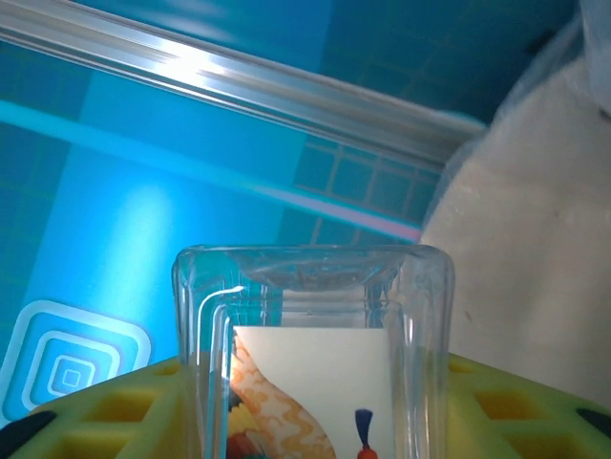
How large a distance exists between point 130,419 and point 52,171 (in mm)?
317

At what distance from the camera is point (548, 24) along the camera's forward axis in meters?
0.18

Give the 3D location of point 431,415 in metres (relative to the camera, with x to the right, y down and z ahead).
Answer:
(0.024, 0.035, 0.071)

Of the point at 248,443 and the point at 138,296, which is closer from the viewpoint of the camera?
the point at 248,443

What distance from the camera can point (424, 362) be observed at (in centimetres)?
7.5

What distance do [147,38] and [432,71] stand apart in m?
0.22

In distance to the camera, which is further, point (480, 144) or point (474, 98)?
point (474, 98)

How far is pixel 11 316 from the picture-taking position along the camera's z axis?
1.024 feet

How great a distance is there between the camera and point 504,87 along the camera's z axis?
23.8 cm

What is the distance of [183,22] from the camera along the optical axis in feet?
0.90

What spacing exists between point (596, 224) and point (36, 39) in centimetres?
43.6

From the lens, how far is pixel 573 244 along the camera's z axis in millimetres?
240

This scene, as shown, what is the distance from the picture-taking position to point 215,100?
1.032 feet

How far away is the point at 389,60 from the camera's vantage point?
24.8 cm

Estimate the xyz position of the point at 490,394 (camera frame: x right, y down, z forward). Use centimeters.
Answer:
(3.5, 3.0, 7.0)

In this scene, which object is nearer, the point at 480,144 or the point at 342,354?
the point at 342,354

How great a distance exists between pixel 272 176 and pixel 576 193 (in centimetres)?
21.7

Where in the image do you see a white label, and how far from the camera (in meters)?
(310, 344), 0.072 meters
